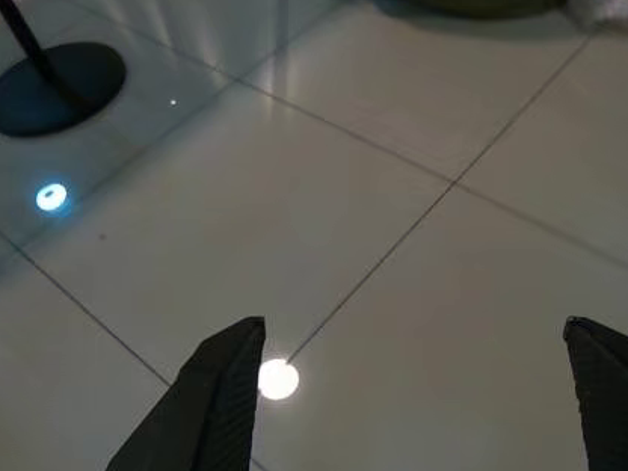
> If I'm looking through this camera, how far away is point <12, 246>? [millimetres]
roughly 1128 millimeters
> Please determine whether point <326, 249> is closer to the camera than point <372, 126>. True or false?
true
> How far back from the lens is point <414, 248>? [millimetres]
roughly 960 millimeters
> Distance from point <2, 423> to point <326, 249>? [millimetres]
roughly 542 millimeters
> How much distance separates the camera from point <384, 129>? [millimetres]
roughly 1136 millimeters
